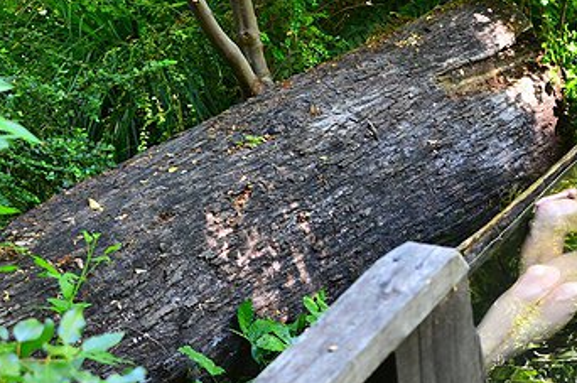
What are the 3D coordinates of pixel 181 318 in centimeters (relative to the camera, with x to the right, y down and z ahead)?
(-39, 46, 451)

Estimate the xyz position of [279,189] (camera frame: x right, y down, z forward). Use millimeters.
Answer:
(-37, -7, 5054)

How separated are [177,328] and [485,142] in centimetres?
205

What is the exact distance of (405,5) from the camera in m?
6.85

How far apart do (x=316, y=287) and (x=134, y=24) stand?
2.47m

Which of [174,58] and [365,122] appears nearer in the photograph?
[365,122]

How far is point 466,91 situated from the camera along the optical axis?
19.6ft

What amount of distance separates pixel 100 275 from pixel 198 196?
0.62 meters

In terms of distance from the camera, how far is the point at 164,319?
446 centimetres

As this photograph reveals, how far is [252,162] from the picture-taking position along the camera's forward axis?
16.8 ft

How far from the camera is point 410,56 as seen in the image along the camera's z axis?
19.8 feet

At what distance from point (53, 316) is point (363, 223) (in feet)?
4.99

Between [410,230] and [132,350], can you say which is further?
[410,230]

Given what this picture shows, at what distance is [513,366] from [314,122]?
1541 millimetres

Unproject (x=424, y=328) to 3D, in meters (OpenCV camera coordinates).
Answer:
(0.23, 0.23, 2.08)

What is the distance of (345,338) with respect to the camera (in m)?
1.87

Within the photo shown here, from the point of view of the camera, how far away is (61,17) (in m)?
6.68

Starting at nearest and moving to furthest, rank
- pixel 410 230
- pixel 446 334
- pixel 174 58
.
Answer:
pixel 446 334
pixel 410 230
pixel 174 58

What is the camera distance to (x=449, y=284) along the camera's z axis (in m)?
2.09

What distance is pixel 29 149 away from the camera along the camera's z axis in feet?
18.4

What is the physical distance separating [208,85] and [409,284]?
187 inches

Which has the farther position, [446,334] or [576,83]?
[576,83]

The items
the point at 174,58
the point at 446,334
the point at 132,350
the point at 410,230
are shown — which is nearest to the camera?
the point at 446,334
